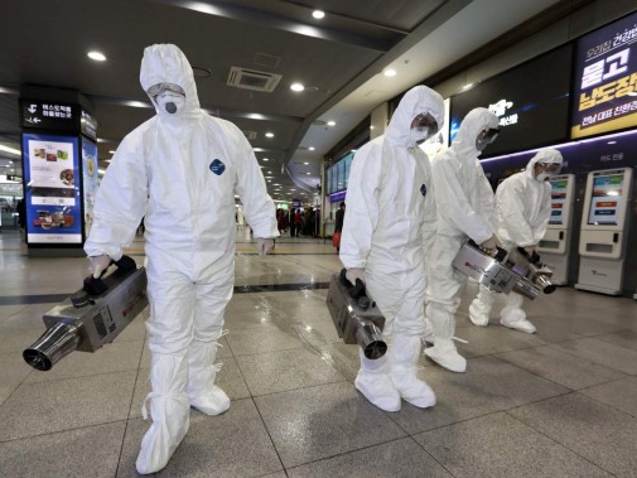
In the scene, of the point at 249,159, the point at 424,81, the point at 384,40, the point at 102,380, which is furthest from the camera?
the point at 424,81

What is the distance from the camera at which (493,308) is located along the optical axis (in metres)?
3.85

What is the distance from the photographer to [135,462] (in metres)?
1.38

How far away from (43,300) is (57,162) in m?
4.84

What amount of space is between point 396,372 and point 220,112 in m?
8.14

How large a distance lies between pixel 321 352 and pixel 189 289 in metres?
1.38

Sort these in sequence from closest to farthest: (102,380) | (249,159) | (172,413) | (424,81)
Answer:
(172,413), (249,159), (102,380), (424,81)

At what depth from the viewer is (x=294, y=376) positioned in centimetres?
214

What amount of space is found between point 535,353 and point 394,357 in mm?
1413

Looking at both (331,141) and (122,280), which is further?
(331,141)

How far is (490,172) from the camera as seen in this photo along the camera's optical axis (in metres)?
5.93

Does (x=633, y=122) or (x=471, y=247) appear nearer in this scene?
(x=471, y=247)

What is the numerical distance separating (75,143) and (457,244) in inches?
319

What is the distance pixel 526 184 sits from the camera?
3.19 m

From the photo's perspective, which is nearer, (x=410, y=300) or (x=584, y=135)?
(x=410, y=300)

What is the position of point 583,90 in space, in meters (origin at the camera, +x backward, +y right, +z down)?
(-4.40, 3.44, -1.93)

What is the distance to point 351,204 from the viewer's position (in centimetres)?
172

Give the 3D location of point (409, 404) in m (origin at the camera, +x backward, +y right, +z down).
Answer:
(-1.83, 0.49, 0.89)

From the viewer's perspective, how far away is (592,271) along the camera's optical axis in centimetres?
458

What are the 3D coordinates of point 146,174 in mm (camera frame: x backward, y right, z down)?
(-1448, -729, -273)

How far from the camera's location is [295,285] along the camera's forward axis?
491 cm

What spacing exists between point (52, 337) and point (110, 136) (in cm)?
1217

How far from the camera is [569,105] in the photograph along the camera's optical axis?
4517mm
